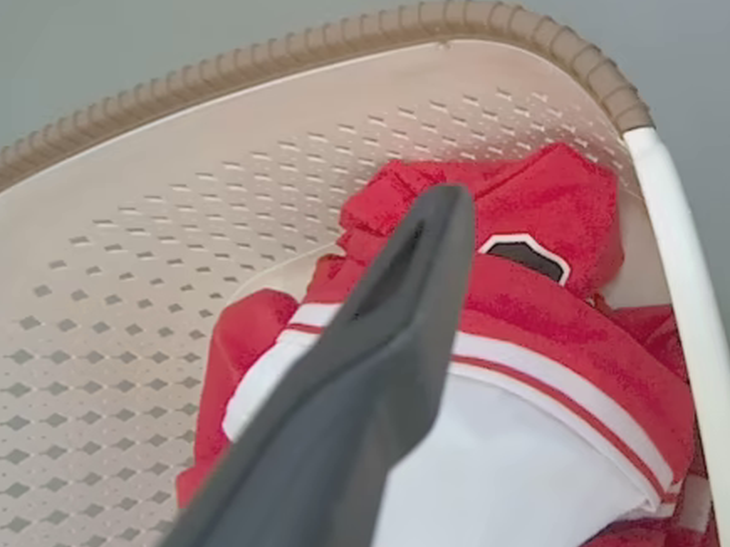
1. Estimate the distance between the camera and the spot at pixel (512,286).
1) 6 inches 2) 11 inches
2
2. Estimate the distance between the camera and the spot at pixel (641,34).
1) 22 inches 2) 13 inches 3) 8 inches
2
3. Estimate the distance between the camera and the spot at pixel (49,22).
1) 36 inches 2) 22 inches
2
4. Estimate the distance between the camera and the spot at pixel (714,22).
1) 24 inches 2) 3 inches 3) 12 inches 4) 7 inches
3
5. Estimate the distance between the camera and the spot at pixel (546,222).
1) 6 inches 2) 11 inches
2
